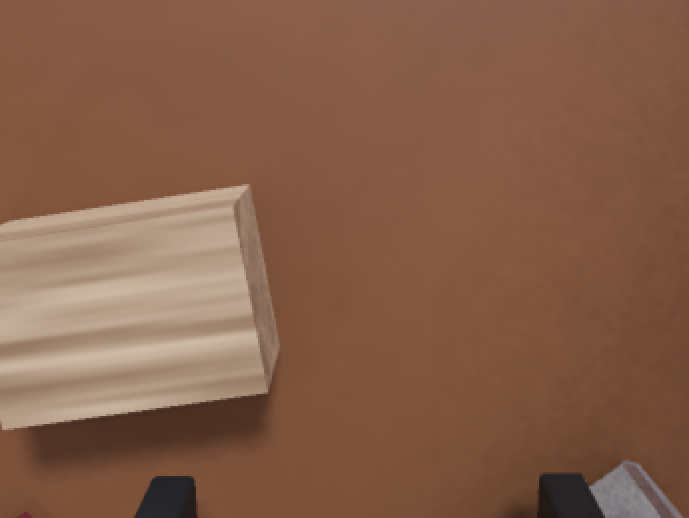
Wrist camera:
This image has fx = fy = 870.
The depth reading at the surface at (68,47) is 14.3 cm.
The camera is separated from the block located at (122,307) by 13.0 cm.
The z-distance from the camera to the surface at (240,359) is 13.2 cm.
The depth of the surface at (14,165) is 14.8 cm.
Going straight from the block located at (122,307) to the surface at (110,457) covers 4.3 cm.
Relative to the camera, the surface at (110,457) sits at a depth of 16.0 cm.
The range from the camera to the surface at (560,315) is 15.2 cm.
